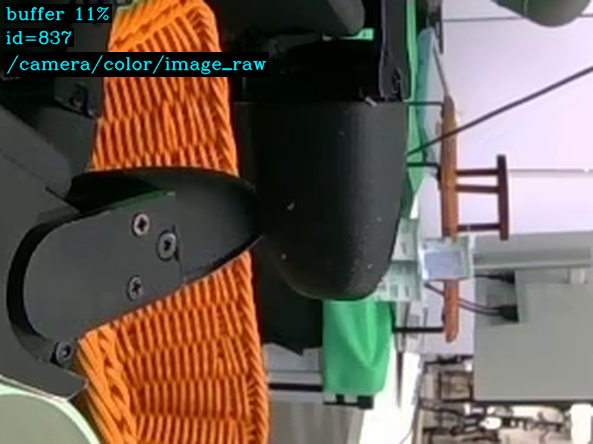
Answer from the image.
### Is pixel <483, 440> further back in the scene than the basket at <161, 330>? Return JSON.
{"result": true}

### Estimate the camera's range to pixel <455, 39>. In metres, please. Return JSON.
{"result_m": 2.03}

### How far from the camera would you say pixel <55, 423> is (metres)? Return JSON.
{"result_m": 0.26}

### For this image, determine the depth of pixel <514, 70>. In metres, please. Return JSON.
{"result_m": 2.05}

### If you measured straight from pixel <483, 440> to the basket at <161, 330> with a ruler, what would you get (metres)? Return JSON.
{"result_m": 5.36}

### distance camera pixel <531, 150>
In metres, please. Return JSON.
{"result_m": 2.05}

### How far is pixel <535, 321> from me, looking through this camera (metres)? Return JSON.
{"result_m": 1.46}

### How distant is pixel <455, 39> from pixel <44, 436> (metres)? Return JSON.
{"result_m": 1.89}

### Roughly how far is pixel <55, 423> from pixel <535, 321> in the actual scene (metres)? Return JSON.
{"result_m": 1.29}

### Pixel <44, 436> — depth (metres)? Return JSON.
{"result_m": 0.27}

